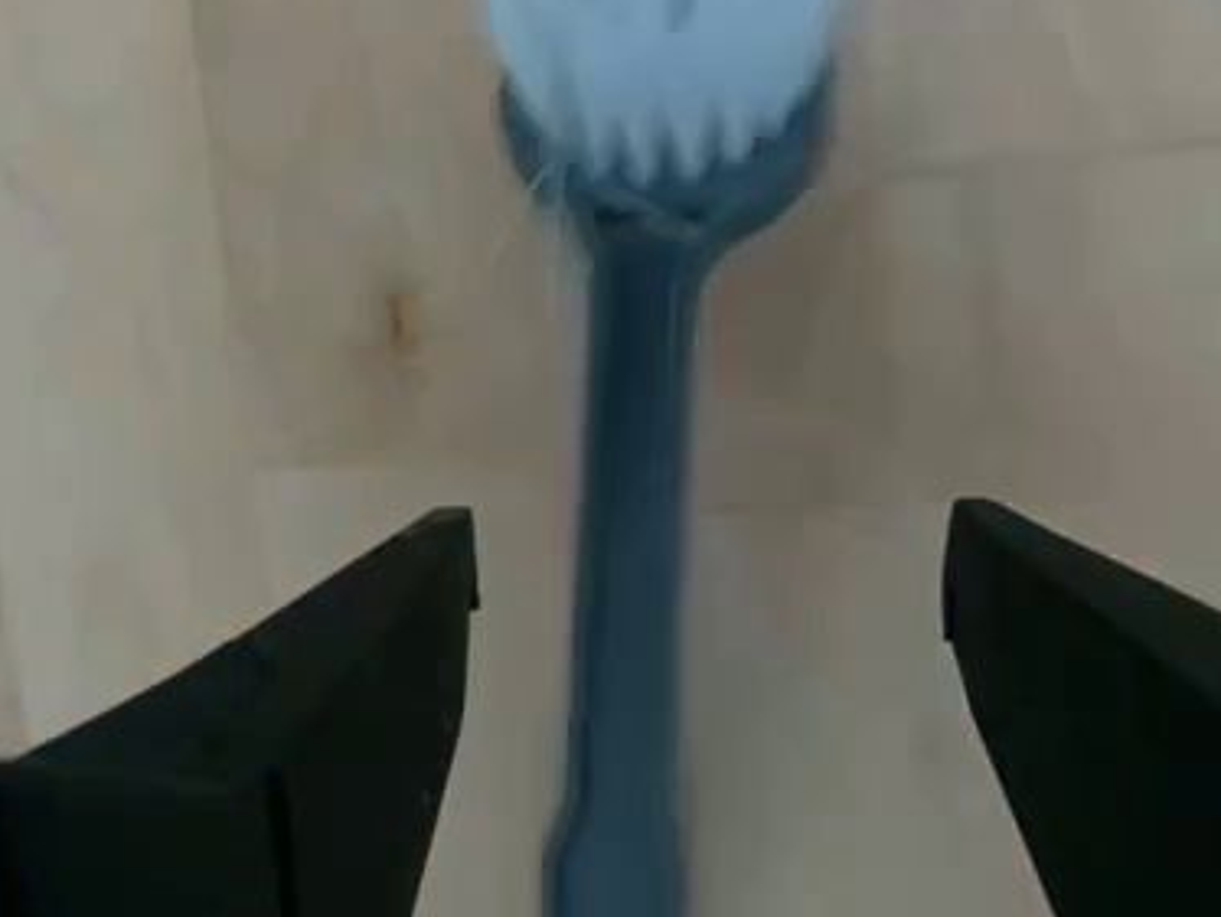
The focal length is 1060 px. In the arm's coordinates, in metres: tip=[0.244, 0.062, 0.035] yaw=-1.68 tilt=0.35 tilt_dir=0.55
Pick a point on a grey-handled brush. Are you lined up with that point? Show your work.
Grey-handled brush: at (634, 331)
Going straight down, the gripper lands at: (736, 472)
Offset right in the image ≈ -0.013 m
Offset up in the image ≈ 0.020 m
Image right, in the arm's axes = (cos(yaw), sin(yaw)) = (cos(-1.68), sin(-1.68)) = (-0.109, -0.994)
Image up, in the arm's axes = (-sin(yaw), cos(yaw)) = (0.994, -0.109)
Move = offset right × image right + offset up × image up = -0.013 × (-0.109, -0.994) + 0.020 × (0.994, -0.109) = (0.021, 0.011) m
New position = tip + move = (0.244, 0.062) + (0.021, 0.011) = (0.265, 0.073) m
Length of the move = √(0.021² + 0.011²) = 0.024 m
Lined up (within 0.02 m)? 0.024 ≥ 0.02, so no
